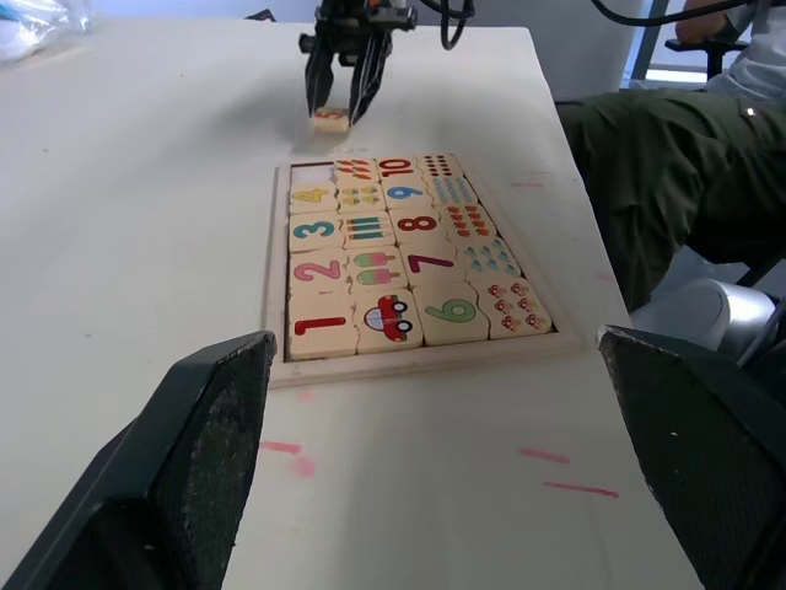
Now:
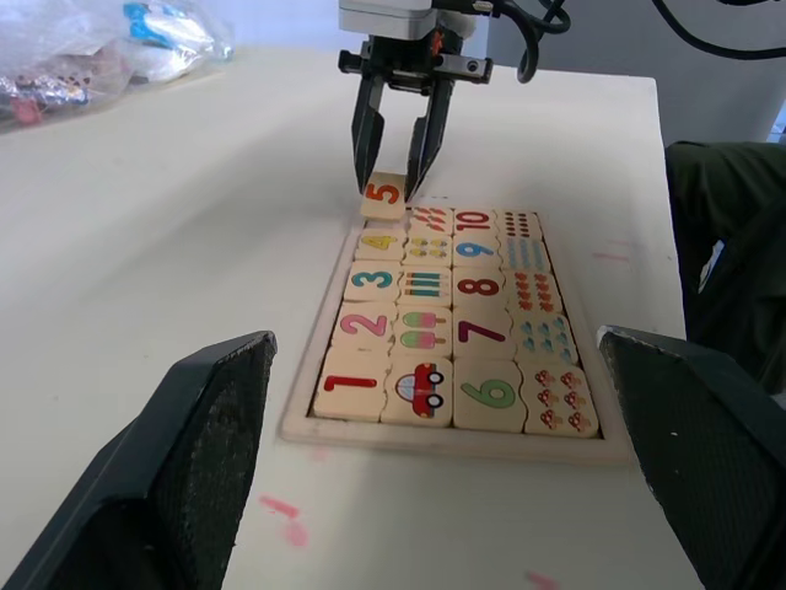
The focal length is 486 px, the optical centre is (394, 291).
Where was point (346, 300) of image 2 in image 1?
[294, 252]
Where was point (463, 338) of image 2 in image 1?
[415, 269]
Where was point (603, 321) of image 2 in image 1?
[534, 238]
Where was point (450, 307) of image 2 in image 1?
[395, 245]
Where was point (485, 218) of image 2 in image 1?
[407, 163]
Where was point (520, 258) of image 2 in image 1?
[448, 194]
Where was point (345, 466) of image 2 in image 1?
[335, 398]
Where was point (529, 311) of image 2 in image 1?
[469, 238]
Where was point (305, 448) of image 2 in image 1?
[291, 389]
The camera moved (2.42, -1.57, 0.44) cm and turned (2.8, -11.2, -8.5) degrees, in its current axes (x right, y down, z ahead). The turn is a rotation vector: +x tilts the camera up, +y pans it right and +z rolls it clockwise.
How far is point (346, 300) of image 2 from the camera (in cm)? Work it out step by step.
In image 1: (294, 252)
Lens distortion: small
Without the rotation = (294, 252) rotated by (-2.8, 11.2, 8.5) degrees = (395, 269)
Disparity in x = 395 - 346 = 49 px
Pixels from centre = 395 - 394 = 1 px
Depth = (focal length * move right - pixels from centre * move ahead) / disparity = (486 * 2.42 - 1 * 0.44) / 49 = (1176.12 - 0.44) / 49 = 1175.68 / 49 = 24.0 cm
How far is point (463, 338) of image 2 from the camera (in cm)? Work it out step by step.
In image 1: (415, 269)
Lens distortion: small
Without the rotation = (415, 269) rotated by (-2.8, 11.2, 8.5) degrees = (513, 303)
Disparity in x = 513 - 463 = 50 px
Pixels from centre = 513 - 394 = 119 px
Depth = (focal length * move right - pixels from centre * move ahead) / disparity = (486 * 2.42 - 119 * 0.44) / 50 = (1176.12 - 52.36) / 50 = 1123.76 / 50 = 22.5 cm
